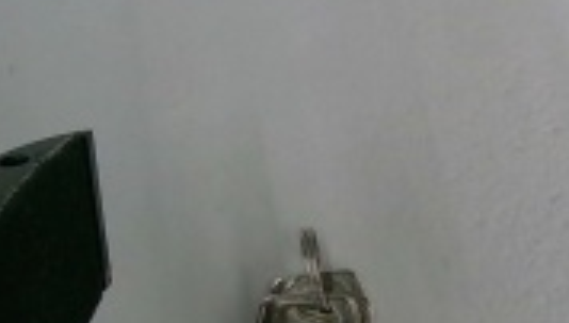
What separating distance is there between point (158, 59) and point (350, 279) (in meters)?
0.078

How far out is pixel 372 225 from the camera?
0.180m

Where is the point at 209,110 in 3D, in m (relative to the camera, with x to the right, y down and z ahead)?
(-0.019, -0.014, 0.187)

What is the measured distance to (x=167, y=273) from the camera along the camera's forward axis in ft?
0.580

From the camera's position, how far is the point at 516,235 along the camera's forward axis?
0.178 meters

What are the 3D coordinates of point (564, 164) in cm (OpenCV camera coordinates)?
(7.6, 0.1, 18.3)

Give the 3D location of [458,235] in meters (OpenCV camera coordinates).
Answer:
(0.045, 0.019, 0.179)

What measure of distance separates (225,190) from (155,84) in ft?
0.113

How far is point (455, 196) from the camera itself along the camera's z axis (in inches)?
7.12

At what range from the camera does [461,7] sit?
0.636 feet

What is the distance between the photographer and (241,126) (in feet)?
0.609

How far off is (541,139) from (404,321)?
62mm

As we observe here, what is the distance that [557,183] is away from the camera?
0.181m

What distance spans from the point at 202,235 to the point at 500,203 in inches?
3.06

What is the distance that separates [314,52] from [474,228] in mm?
64

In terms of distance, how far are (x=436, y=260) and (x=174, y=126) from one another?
0.077m

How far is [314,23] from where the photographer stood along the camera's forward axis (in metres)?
0.192

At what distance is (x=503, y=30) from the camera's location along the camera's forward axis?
0.192 m
